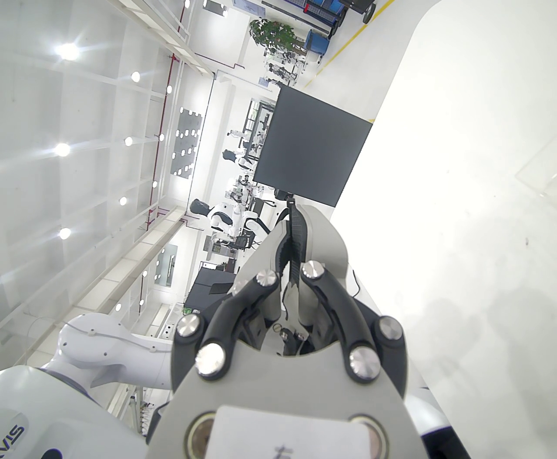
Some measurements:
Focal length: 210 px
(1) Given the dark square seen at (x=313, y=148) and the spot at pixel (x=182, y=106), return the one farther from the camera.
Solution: the spot at pixel (x=182, y=106)
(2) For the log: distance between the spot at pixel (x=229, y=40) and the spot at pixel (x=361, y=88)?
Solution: 5.24 m
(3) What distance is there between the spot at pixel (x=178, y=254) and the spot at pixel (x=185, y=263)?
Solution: 0.34 m
